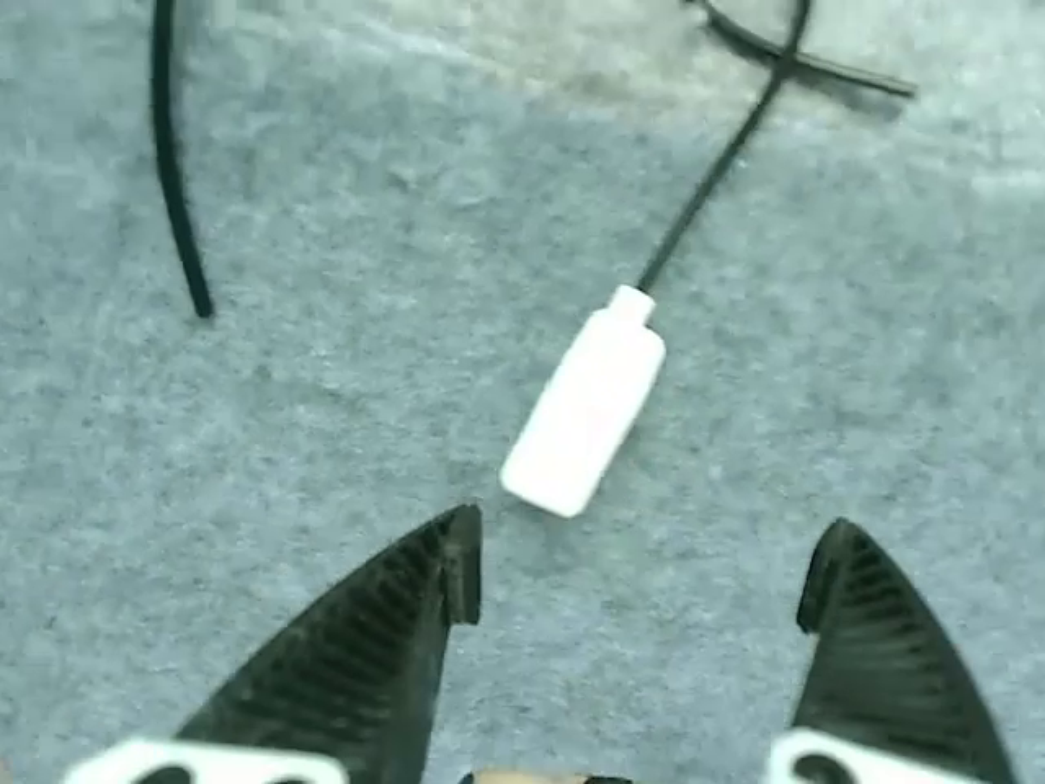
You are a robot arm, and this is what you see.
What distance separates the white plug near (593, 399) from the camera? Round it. Roughly 7 inches from the viewpoint.
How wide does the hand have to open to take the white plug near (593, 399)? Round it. It measures about 1 inch.
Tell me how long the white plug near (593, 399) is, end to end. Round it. About 2 inches.
